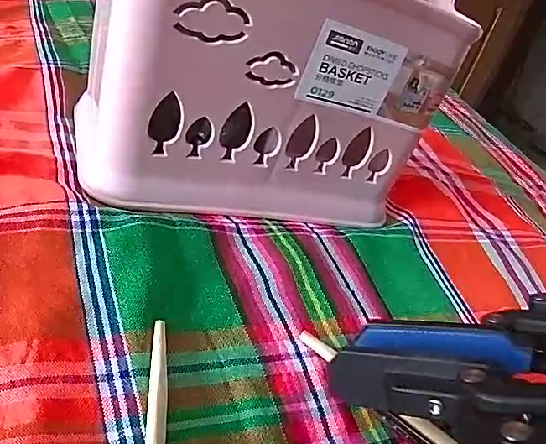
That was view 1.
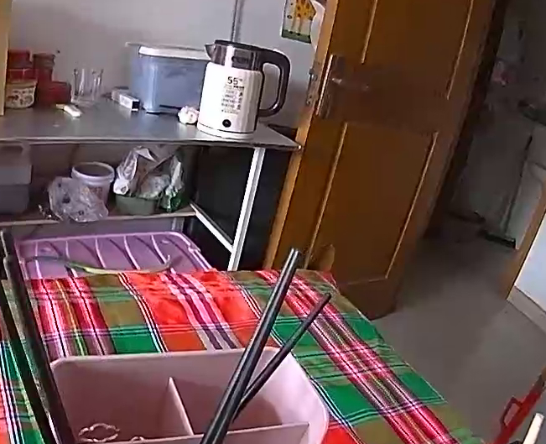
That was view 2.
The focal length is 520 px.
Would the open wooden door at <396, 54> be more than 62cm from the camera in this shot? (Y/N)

Y

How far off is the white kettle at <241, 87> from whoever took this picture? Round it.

123cm

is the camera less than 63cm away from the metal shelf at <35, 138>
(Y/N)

N

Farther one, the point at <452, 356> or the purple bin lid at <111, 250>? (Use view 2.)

the point at <452, 356>

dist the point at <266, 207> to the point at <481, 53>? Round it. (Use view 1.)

179cm

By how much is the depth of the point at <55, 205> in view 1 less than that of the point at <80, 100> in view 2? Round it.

118cm

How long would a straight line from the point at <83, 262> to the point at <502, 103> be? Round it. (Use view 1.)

364cm

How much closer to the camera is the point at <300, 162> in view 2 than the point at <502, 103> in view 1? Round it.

182cm

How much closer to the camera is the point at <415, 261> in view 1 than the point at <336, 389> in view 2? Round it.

27cm

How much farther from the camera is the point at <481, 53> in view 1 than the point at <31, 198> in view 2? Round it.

31cm

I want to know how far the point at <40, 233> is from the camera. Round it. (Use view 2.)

140cm

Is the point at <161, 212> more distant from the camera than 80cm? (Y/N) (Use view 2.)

Y

